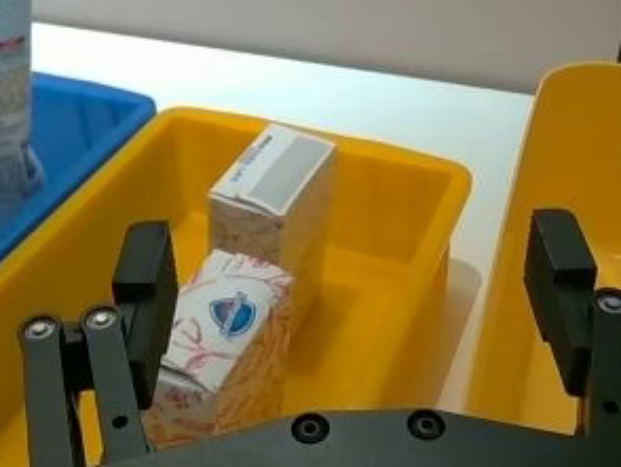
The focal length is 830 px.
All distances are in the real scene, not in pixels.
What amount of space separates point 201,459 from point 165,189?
360 mm

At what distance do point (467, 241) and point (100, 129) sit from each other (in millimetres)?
225

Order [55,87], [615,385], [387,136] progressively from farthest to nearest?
[387,136] → [55,87] → [615,385]

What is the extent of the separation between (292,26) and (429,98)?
126mm

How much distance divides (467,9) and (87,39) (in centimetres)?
31.9

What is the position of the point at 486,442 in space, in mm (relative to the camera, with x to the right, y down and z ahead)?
(25, 29, 120)

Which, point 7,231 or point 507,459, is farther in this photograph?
point 7,231

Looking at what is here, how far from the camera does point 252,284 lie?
0.981 ft

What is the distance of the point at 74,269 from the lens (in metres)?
0.41

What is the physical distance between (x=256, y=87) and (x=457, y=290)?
0.25 metres

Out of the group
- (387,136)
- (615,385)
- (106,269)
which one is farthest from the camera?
(387,136)

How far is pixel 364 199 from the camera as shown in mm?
450

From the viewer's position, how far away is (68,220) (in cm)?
39.2

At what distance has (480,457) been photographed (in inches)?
4.63

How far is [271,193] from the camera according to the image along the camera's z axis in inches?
12.94

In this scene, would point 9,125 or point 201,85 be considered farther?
point 201,85

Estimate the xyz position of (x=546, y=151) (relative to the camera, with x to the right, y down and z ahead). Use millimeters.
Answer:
(119, -42, 418)

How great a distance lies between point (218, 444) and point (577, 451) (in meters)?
0.05

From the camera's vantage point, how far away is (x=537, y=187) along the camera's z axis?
0.43 metres

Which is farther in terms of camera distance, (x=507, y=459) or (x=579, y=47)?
(x=579, y=47)

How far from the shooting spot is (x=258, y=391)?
1.025ft

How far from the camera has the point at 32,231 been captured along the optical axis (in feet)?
1.29

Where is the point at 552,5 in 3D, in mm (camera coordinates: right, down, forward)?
(171, -161, 570)
